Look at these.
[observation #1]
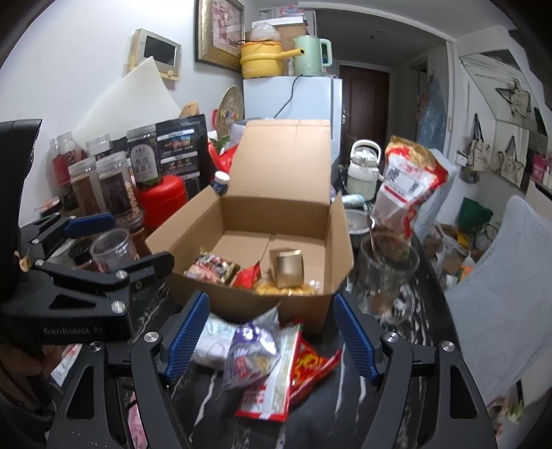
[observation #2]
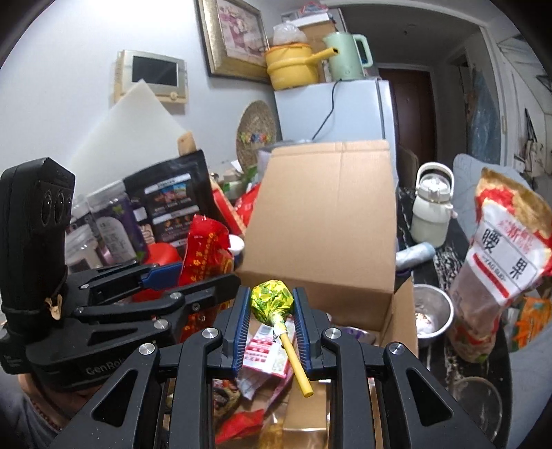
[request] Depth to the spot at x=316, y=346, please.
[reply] Somewhere near 72mm.
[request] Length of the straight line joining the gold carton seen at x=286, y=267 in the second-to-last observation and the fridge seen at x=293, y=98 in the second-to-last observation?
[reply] Approximately 959mm.
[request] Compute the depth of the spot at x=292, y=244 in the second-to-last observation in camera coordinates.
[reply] Around 446mm.
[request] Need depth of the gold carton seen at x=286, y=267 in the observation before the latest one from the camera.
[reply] It's roughly 274mm from the lens.
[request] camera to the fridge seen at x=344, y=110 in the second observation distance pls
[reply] Maybe 723mm.
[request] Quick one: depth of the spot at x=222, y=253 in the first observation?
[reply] The depth is 426mm.
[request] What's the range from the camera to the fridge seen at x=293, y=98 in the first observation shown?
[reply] Looks like 896mm.
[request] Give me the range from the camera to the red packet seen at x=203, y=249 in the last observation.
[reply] Depth: 129mm.
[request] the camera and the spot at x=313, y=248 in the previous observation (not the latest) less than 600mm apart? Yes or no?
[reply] Yes
